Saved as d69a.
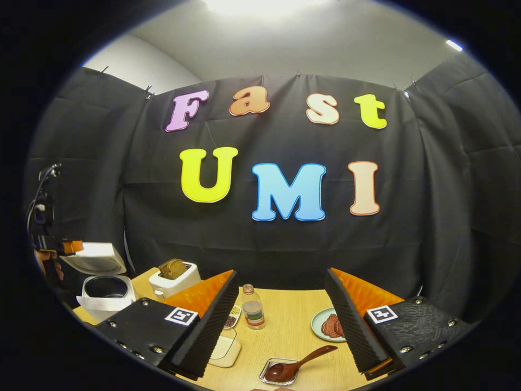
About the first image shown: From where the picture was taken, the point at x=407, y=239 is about sixty-four centimetres away.
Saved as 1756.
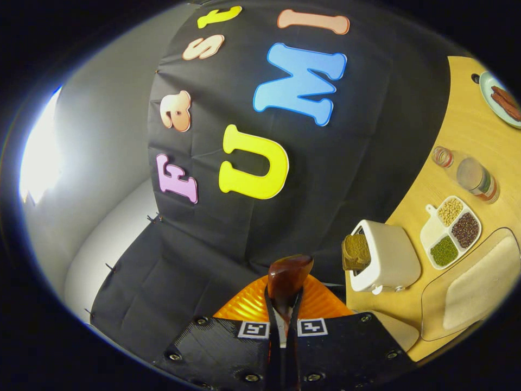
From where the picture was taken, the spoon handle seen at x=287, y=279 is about nine centimetres away.
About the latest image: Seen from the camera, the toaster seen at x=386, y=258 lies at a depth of thirty-two centimetres.
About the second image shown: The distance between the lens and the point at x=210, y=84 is fifty-seven centimetres.
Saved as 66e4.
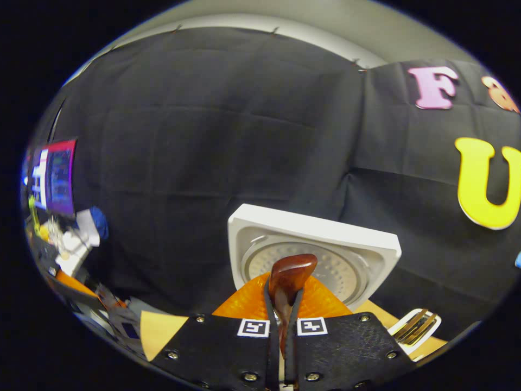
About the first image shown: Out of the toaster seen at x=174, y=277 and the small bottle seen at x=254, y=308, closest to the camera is the small bottle.
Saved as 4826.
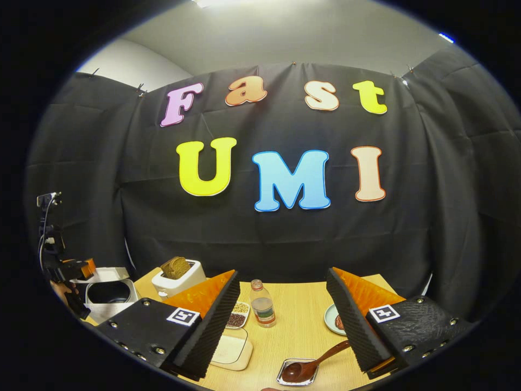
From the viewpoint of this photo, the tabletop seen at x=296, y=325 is thirty-eight centimetres away.
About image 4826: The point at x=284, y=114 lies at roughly seventy-five centimetres from the camera.
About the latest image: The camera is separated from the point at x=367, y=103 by seventy centimetres.
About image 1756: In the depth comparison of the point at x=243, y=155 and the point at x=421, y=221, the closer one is the point at x=421, y=221.
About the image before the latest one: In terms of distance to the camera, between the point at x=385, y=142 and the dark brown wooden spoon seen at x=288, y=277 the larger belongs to the point at x=385, y=142.
